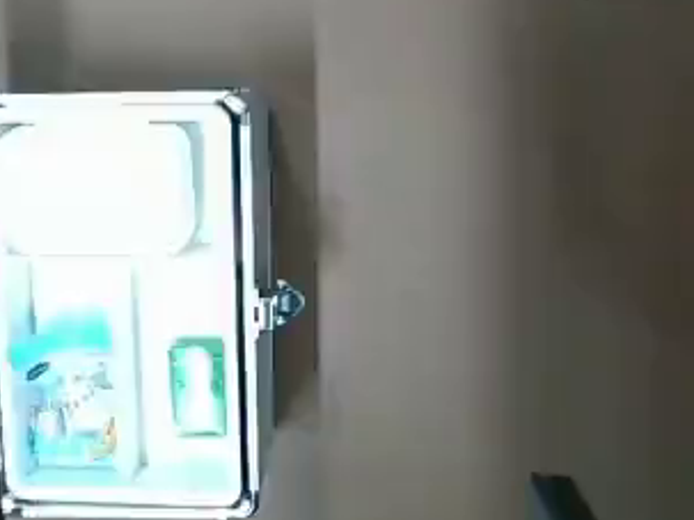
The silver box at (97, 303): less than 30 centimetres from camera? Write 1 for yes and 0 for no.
0
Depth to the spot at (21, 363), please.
53.6 centimetres
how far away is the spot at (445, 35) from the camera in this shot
59.1 centimetres
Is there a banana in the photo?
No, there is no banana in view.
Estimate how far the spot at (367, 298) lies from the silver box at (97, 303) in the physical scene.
18.9 centimetres
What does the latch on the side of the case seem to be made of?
It seems to be made of shiny metal.
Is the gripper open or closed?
Can't tell from this view
